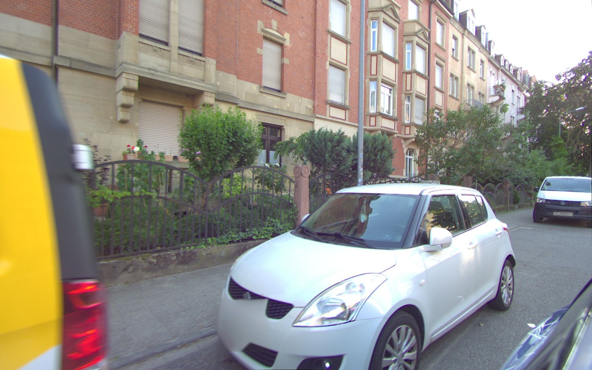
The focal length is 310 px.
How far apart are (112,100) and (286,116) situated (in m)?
7.12

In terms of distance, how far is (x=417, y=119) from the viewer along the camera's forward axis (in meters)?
21.7

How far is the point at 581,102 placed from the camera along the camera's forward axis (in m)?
29.9

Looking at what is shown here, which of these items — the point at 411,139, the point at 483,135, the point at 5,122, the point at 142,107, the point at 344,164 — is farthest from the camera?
the point at 411,139

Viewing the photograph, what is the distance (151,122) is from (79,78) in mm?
10005

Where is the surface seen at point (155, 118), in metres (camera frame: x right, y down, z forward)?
(-4.53, -2.02, 10.16)

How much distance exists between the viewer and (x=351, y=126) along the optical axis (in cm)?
1712

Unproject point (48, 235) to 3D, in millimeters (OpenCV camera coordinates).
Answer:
(-3051, 647, 3836)

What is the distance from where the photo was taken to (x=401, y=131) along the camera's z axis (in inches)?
828

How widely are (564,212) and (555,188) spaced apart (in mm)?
1138

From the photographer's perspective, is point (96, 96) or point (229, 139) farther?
point (96, 96)

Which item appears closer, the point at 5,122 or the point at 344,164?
the point at 344,164

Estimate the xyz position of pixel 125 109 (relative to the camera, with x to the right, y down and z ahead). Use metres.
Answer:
(-4.93, -2.04, 9.04)

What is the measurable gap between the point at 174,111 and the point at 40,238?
7540 mm

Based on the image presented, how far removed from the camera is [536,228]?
10.5m

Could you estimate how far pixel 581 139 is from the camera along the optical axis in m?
30.4

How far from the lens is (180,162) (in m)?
8.16

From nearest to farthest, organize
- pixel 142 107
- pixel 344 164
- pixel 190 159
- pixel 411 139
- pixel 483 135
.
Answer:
1. pixel 190 159
2. pixel 344 164
3. pixel 142 107
4. pixel 483 135
5. pixel 411 139

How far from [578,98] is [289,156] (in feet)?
108

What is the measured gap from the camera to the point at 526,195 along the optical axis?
20.5 m

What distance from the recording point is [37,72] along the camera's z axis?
3.46 ft

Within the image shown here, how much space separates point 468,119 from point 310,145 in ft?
36.8

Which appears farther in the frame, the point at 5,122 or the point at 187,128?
the point at 5,122
